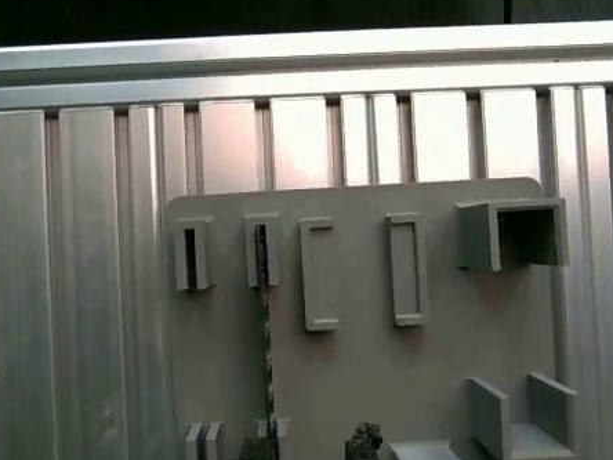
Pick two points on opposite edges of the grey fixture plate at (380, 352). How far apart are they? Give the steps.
True span ~ 20.8 cm
Edge pixels: (174, 378), (552, 358)
Span in the image = sqrt((552 - 174)**2 + (378 - 358)**2) = 379 px
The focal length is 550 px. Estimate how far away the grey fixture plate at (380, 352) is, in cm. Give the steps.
Distance from the camera = focal length * true span / span in the image = 550 * 20.8 / 379 = 30.2 cm
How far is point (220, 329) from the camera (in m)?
0.299
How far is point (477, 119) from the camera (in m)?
0.313
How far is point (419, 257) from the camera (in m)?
0.288
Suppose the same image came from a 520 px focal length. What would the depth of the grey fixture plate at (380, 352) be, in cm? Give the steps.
Distance from the camera = focal length * true span / span in the image = 520 * 20.8 / 379 = 28.5 cm
